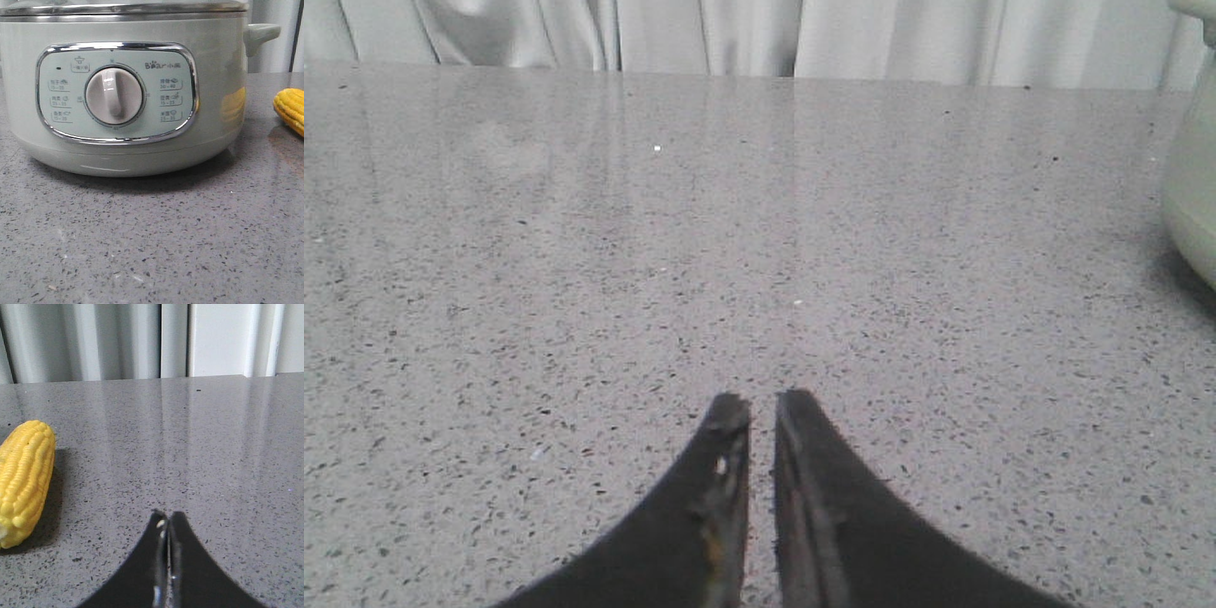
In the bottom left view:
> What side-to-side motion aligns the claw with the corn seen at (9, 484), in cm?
10.6 cm left.
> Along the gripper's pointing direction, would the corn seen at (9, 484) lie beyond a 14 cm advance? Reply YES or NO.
NO.
